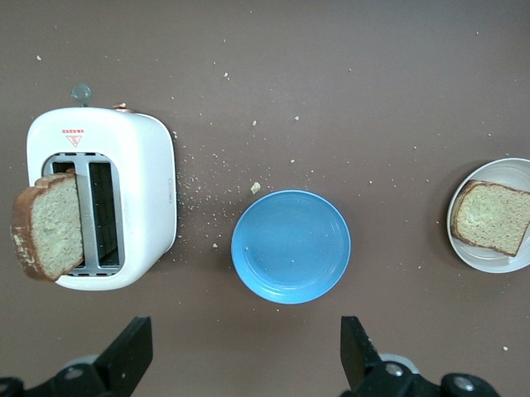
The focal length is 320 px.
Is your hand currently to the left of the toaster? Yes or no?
No.
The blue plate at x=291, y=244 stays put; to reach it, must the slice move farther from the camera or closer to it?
Farther.
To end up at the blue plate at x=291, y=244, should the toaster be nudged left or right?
Right.
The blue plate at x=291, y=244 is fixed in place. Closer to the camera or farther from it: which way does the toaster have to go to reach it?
Farther.
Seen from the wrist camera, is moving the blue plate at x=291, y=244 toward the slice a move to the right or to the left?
Left.
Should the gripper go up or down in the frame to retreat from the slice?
Down.
